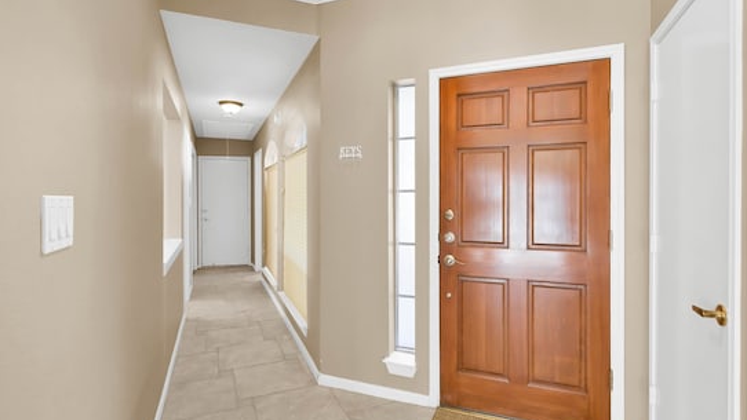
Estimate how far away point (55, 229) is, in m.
0.882
